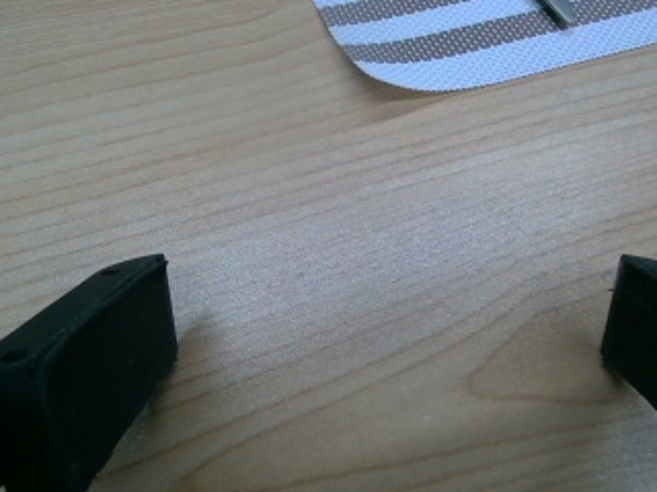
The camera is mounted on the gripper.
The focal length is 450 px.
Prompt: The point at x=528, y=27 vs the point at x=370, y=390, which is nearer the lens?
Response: the point at x=370, y=390

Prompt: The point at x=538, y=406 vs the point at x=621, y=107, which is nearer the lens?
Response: the point at x=538, y=406

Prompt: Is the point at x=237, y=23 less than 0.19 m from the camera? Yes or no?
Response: yes

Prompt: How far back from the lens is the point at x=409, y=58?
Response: about 0.135 m

